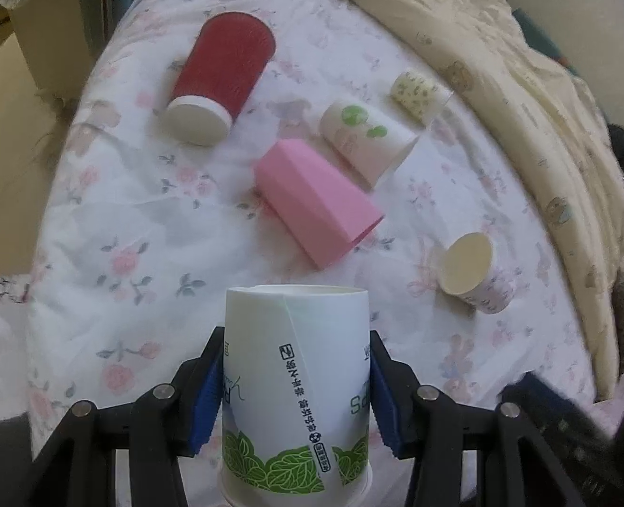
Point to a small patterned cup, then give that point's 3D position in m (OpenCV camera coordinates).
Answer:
(475,272), at (0.155, 0.017, 0.246)

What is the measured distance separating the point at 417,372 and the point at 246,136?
0.896 feet

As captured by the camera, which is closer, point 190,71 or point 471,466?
point 190,71

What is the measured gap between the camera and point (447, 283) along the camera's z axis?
0.273m

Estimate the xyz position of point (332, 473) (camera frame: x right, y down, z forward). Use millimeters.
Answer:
(8, 74, 78)

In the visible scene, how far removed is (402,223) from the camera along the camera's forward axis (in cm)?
29.2

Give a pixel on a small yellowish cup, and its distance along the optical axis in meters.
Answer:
(416, 90), 0.325 meters

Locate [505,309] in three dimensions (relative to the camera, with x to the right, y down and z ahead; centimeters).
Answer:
(24.9, 6.9, 31.1)

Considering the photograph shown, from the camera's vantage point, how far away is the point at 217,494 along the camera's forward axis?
0.483 ft

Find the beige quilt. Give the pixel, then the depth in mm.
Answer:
[506, 76], 409 mm

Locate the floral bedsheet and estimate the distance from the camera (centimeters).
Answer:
(113, 252), 17.6 centimeters

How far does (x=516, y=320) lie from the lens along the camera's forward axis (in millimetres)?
312

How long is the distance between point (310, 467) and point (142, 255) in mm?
179

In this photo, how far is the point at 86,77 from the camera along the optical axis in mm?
497

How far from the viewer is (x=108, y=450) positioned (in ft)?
0.183

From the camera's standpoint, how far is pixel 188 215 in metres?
0.211

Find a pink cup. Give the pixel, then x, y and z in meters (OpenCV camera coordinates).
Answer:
(317, 197), at (0.004, -0.038, 0.198)

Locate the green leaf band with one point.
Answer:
[283, 471]

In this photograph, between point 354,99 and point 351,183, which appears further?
point 354,99

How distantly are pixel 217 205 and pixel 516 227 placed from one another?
403 mm

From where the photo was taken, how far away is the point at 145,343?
0.553 ft

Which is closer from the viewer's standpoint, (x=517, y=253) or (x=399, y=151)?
(x=399, y=151)

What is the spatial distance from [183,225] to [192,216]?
1.0 cm
